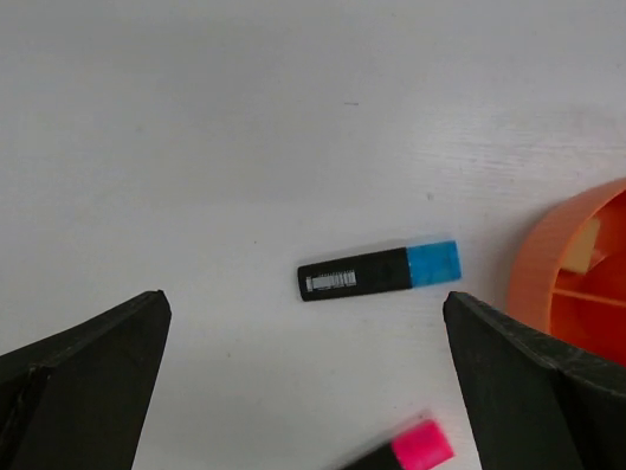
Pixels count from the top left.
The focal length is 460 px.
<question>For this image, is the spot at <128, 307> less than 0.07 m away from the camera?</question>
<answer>No</answer>
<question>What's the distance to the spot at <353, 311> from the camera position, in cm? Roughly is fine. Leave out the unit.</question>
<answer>31</answer>
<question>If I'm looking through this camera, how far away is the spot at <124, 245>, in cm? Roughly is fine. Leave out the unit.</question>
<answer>33</answer>
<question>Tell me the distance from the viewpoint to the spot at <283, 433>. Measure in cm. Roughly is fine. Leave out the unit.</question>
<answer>31</answer>
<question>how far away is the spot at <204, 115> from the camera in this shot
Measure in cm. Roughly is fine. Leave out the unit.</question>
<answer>33</answer>
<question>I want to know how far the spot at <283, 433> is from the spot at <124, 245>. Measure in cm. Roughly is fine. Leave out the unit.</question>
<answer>17</answer>
